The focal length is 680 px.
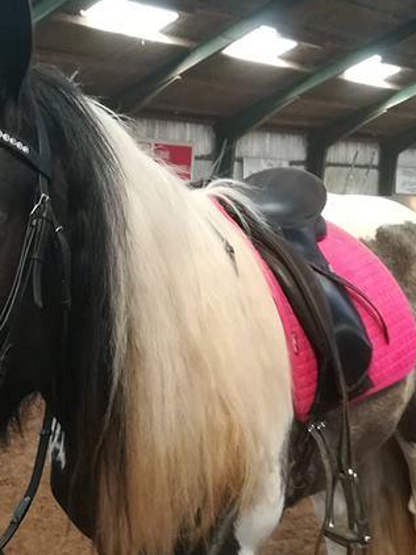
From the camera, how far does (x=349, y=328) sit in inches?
69.6

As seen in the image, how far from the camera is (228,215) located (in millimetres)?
1783

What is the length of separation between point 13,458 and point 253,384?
123 inches

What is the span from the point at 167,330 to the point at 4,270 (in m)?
0.33

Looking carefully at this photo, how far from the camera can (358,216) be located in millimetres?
2461

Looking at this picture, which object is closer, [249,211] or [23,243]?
[23,243]

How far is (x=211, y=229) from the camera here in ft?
4.92

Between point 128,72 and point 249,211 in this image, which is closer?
point 249,211

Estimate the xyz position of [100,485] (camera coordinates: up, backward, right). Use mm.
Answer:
(-408, -1286, -210)

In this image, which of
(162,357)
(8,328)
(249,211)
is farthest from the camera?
(249,211)

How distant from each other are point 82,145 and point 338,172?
19472 millimetres

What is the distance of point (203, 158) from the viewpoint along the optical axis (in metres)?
16.9

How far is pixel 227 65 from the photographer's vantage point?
1389cm

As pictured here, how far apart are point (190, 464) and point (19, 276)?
508 millimetres

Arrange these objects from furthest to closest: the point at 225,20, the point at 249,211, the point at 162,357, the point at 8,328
1. the point at 225,20
2. the point at 249,211
3. the point at 162,357
4. the point at 8,328

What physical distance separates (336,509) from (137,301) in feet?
5.05

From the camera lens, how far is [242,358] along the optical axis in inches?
54.7

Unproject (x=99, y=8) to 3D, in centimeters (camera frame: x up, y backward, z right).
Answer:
(410, -1092, -169)

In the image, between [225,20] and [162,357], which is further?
[225,20]

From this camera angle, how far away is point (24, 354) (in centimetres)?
113

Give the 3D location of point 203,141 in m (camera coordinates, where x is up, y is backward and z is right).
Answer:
(3.25, -17.02, -0.14)

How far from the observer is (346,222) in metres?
2.39

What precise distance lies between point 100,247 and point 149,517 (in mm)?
526
